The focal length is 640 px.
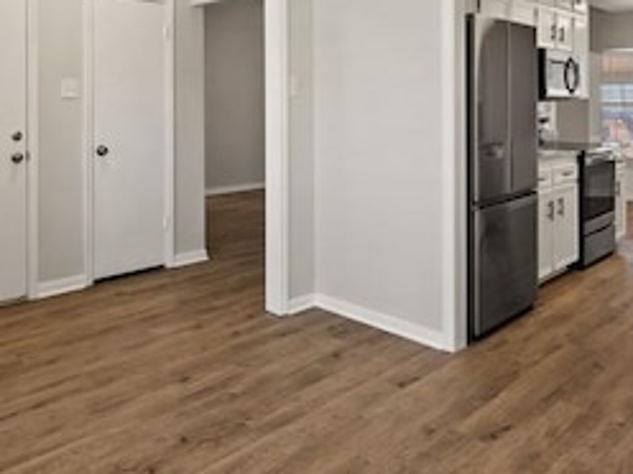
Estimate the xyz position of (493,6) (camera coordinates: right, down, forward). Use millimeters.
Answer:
(1085, -1454, 3922)

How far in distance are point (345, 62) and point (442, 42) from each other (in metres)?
0.67

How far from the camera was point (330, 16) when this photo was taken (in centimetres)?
380

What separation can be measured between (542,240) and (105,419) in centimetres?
315

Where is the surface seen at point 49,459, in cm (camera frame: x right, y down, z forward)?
(-100, 80, 246)

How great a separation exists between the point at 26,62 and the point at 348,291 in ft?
8.41

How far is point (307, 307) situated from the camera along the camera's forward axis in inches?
166

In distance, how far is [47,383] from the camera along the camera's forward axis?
9.97ft

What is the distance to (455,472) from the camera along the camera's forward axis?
2545 mm

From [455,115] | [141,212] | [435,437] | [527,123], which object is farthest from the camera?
[141,212]

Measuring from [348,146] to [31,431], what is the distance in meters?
2.27

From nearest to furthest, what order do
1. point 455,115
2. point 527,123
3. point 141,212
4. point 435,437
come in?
point 435,437, point 455,115, point 527,123, point 141,212

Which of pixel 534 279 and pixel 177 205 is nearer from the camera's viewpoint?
pixel 534 279

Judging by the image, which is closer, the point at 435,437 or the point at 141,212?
the point at 435,437

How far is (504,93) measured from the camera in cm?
373

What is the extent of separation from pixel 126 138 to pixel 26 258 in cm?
112

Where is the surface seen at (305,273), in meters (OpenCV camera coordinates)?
(-0.10, 0.19, 4.17)

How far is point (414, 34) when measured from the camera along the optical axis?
3442 millimetres

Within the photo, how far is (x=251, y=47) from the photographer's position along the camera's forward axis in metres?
9.04

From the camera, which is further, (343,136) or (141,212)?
(141,212)

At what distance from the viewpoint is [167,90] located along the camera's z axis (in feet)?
15.9

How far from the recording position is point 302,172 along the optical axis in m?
4.03

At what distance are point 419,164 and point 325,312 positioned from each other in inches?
45.7
